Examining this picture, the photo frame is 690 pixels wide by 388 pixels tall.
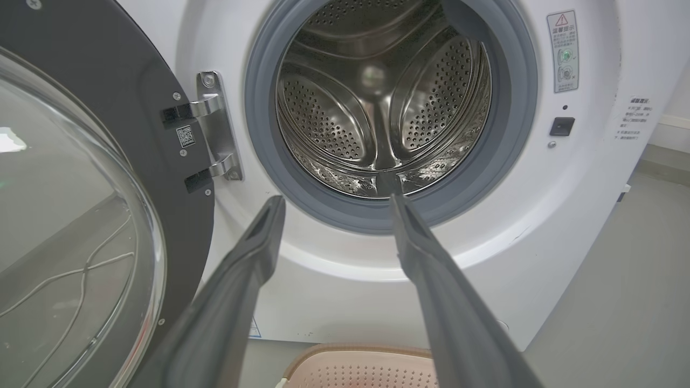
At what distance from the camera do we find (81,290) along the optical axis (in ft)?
0.753

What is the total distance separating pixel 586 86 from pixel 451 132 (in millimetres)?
420

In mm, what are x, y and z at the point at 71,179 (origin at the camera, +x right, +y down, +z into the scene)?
(-209, -7, 197)

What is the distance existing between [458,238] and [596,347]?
46.0 centimetres

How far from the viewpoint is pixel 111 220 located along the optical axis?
0.753 ft

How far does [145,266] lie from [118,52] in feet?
0.583

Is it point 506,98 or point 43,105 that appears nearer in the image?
point 43,105

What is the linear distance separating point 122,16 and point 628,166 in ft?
1.780

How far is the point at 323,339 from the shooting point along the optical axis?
53.9cm

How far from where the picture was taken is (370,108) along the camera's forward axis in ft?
2.249

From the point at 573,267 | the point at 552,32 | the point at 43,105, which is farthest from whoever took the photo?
the point at 573,267

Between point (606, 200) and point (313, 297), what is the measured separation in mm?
450

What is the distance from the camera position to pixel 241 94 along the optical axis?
0.317 metres

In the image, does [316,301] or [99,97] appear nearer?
[99,97]

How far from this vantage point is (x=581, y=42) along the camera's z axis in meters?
0.260

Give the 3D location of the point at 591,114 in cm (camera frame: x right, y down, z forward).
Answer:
(28.0, -8.3, 29.0)

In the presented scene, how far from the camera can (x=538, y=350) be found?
0.535 m

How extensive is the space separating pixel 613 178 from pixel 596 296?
52.2 centimetres

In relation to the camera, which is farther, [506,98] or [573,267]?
[573,267]

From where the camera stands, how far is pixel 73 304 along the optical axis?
22.5 cm

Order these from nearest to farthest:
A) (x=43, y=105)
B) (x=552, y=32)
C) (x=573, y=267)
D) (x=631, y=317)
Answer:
1. (x=43, y=105)
2. (x=552, y=32)
3. (x=573, y=267)
4. (x=631, y=317)

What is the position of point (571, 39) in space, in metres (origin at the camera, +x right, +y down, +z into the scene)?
(0.233, -0.151, 0.260)

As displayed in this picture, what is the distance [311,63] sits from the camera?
638 millimetres
